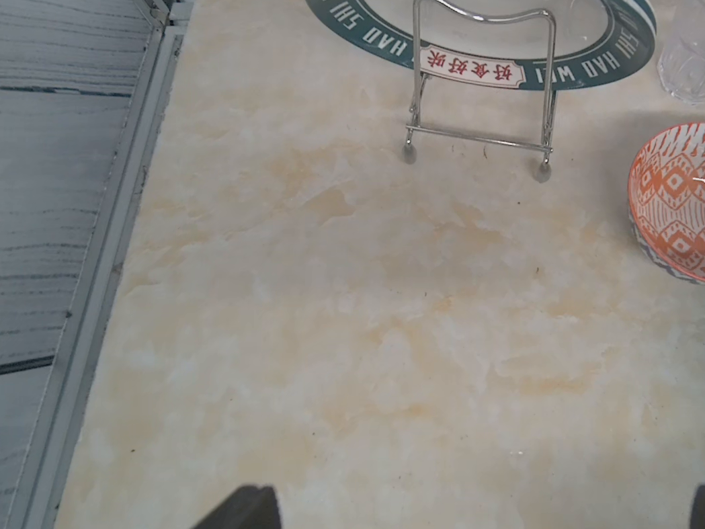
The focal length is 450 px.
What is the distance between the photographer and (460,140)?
368mm

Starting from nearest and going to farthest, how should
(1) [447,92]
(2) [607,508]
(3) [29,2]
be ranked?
(2) [607,508] → (1) [447,92] → (3) [29,2]

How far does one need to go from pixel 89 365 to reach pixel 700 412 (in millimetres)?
448

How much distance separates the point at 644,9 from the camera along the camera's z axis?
178 millimetres

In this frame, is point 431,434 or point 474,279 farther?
point 474,279

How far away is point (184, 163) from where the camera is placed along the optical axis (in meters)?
0.420

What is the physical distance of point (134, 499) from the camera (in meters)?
0.341

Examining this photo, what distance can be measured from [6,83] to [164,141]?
10.0cm

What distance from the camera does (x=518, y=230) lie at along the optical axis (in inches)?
13.05

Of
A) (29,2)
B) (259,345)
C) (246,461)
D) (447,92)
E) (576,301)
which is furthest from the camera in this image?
(29,2)

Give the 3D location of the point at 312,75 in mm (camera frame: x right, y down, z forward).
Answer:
(-31, -160, 423)

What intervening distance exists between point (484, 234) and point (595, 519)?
0.194 metres

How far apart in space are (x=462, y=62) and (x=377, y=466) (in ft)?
0.912

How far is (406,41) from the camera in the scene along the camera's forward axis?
1.045ft

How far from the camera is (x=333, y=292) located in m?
0.353

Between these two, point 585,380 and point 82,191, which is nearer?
point 585,380

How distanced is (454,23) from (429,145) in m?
0.110

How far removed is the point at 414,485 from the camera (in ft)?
0.975

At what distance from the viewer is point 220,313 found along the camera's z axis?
36.9 cm

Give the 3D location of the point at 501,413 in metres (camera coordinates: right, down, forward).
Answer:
(0.102, 0.095, 0.295)

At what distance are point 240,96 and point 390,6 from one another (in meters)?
0.193

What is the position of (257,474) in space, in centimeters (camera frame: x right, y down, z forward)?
(-5.5, 12.7, 32.6)

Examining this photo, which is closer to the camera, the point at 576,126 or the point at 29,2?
the point at 576,126
